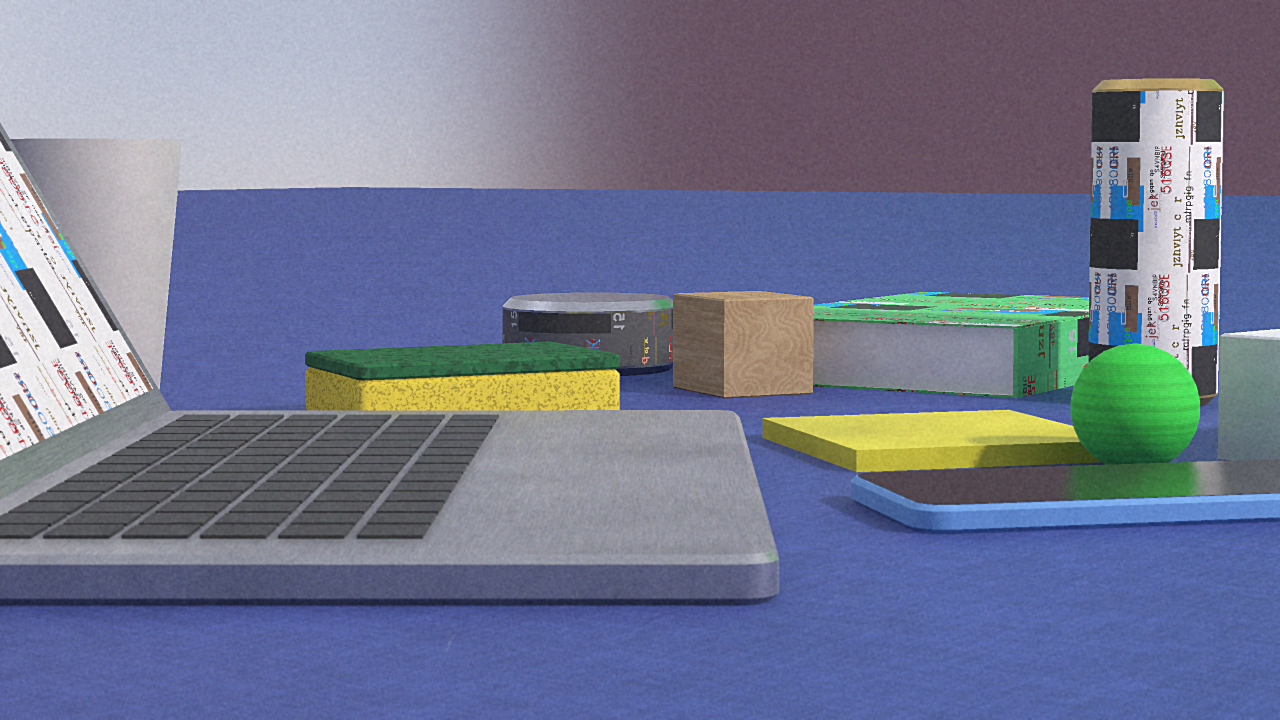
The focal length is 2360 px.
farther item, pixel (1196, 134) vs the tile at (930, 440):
pixel (1196, 134)
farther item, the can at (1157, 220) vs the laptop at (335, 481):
the can
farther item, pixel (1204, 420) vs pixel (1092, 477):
pixel (1204, 420)
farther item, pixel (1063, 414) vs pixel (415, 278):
pixel (415, 278)
